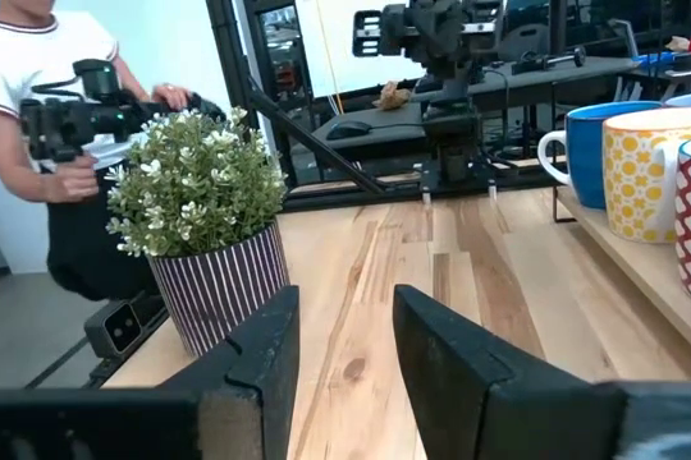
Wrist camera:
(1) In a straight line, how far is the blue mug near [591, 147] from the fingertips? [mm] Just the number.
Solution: 443
